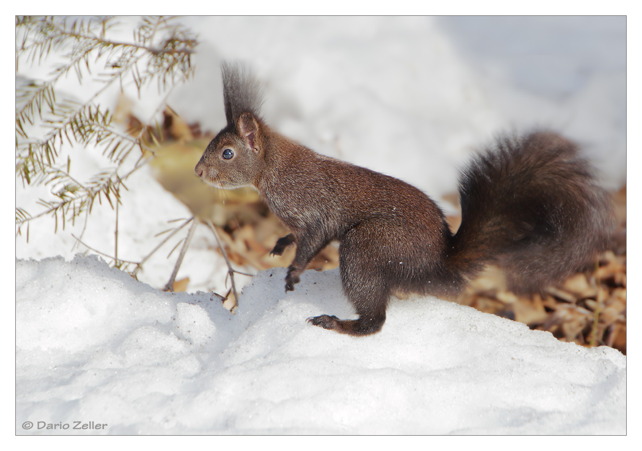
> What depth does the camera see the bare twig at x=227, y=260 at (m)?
Relative to the camera, the bare twig at x=227, y=260 sits at a depth of 0.414 metres.
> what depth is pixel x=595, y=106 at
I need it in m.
The distance between the lens and pixel x=595, y=106 is 0.394 metres.
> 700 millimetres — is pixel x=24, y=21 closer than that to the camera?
yes
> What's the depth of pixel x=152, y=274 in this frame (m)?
The distance between the lens and pixel x=152, y=274 is 0.530 metres.
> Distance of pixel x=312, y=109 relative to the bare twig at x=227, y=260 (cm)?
The vector from the bare twig at x=227, y=260 to pixel x=312, y=109 has a length of 16.6 centimetres.
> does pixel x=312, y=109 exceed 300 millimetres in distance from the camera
yes
